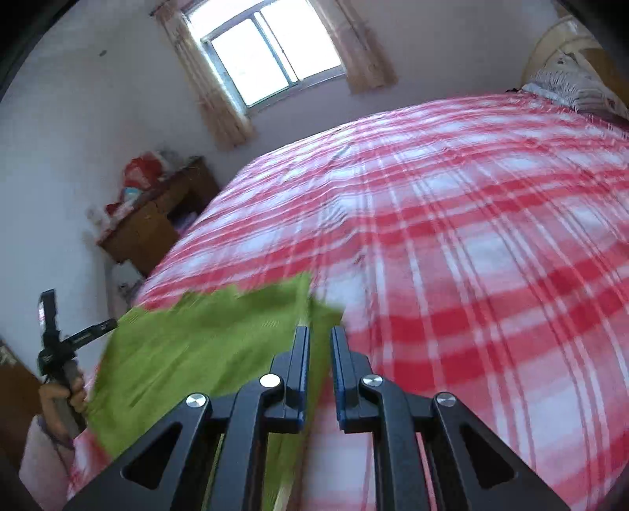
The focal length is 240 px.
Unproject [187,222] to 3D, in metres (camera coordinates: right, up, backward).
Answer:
(-1.104, 0.410, -1.830)

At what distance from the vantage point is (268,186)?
67.9 centimetres

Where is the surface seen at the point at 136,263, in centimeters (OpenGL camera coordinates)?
(-138.2, 5.8, -147.7)

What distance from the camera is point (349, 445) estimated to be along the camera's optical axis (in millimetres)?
137

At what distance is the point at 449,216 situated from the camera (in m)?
0.26

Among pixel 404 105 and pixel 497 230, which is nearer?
pixel 497 230

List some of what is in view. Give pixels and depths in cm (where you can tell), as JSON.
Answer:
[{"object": "garment", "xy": [205, 346], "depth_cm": 25.1}, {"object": "pillow", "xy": [569, 82]}]

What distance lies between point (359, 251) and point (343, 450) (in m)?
0.21

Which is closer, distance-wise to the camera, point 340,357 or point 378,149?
point 340,357

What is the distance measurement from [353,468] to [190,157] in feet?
8.58

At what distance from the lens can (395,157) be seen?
1.514 feet

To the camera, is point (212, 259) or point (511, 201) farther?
point (212, 259)

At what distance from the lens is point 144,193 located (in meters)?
1.45

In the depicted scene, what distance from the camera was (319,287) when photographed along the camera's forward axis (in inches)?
10.68

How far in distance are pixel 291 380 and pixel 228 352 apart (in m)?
0.17

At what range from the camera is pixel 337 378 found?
82 millimetres

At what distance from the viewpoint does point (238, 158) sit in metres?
2.03

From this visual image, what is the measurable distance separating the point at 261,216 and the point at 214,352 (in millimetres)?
345
